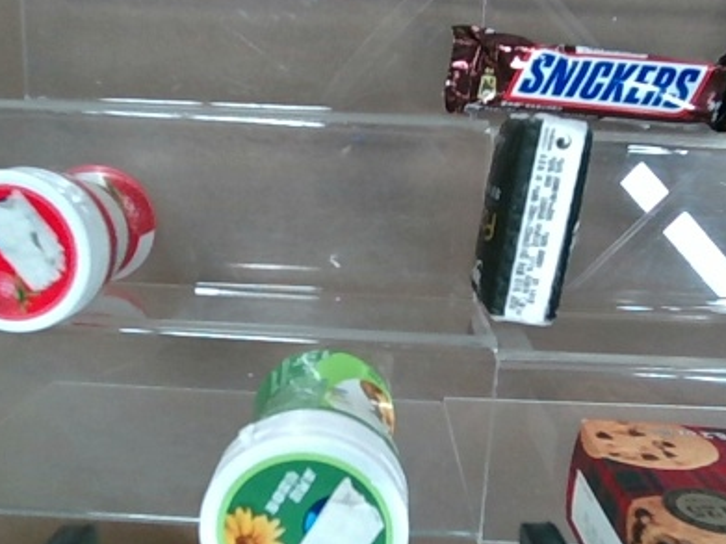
**Question:** What's the distance to the surface at (513, 49) from the camera position? Use centimetres.
**Answer:** 34.5

**Question:** Guess how far the surface at (617, 442) is from the lens. Use centimetres.
**Answer:** 24.4

**Question:** Which lies at a shorter distance from the camera: the surface at (283, 431) or the surface at (676, 279)?
**Answer:** surface at (283, 431)

